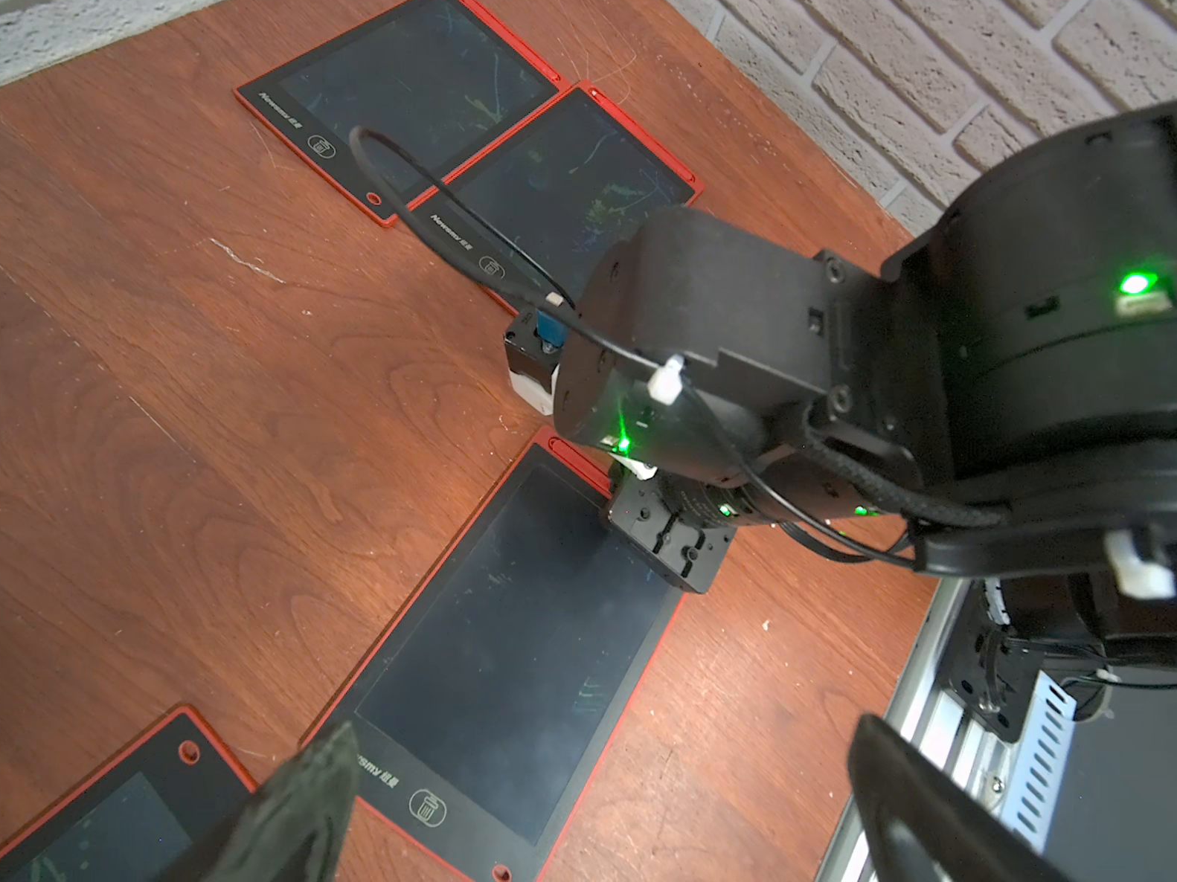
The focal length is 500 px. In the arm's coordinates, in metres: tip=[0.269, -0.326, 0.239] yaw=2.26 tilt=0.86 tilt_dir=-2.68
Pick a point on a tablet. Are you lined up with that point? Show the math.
Tablet: at (483, 700)
Spot straight below the gripper: (516, 675)
Offset right in the image ~ -0.018 m
Offset up in the image ~ -0.012 m
Image right, in the arm's axes = (cos(yaw), sin(yaw)) = (cos(2.26), sin(2.26)) = (-0.636, 0.772)
Image up, in the arm's axes = (-sin(yaw), cos(yaw)) = (-0.772, -0.636)
Move = offset right * image right + offset up * image up = -0.018 * (-0.636, 0.772) + (-0.012) * (-0.772, -0.636) = (0.021, -0.006) m
Goal = tip + move = (0.269, -0.326) + (0.021, -0.006) = (0.290, -0.332) m
Length of the move = sqrt(0.021**2 + (-0.006)**2) = 0.022 m
Lined up (within 0.02 m)? 0.022 >= 0.02, so no
